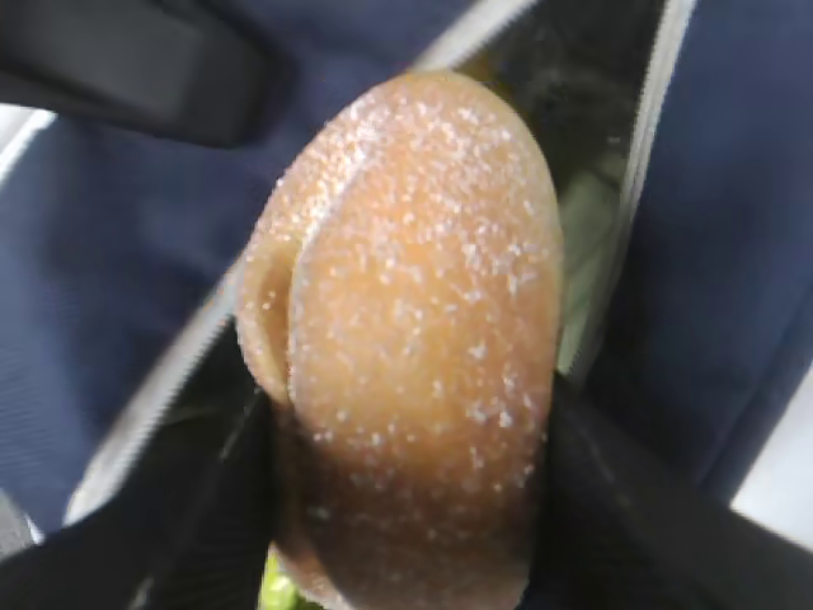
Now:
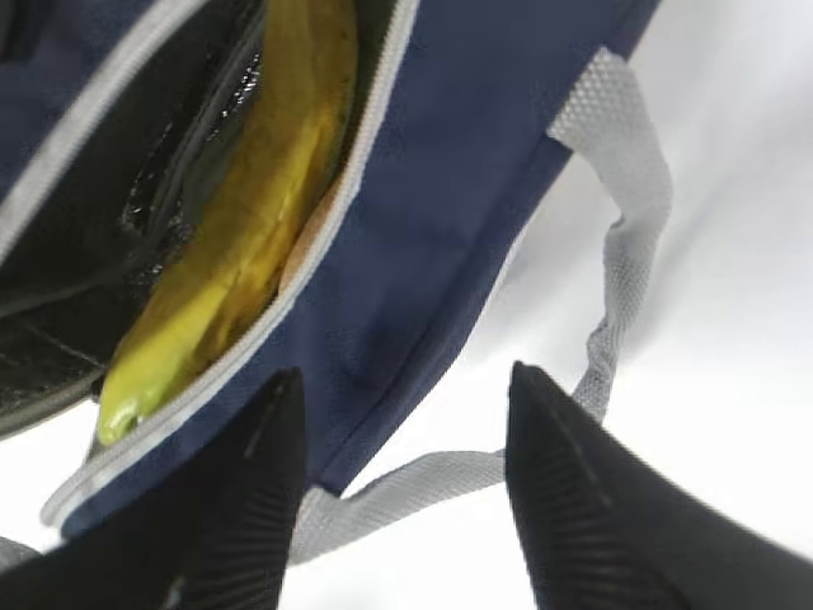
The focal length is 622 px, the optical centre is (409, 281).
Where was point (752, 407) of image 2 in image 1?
out of view
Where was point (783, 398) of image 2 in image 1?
out of view
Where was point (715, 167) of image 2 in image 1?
out of view
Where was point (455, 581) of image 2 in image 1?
out of view
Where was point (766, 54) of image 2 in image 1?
out of view
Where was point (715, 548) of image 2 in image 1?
on the gripper
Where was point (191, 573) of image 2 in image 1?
on the gripper
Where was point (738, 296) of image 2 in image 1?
out of view
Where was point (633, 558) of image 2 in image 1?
on the gripper
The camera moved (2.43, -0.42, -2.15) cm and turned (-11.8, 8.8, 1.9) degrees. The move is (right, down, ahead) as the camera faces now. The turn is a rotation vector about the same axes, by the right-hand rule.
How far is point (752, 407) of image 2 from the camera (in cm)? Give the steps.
Match in image 1: out of view, so can't triangulate
Depth ≈ 27.9 cm
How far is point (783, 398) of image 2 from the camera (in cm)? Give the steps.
Match in image 1: out of view, so can't triangulate
Depth ≈ 27.6 cm
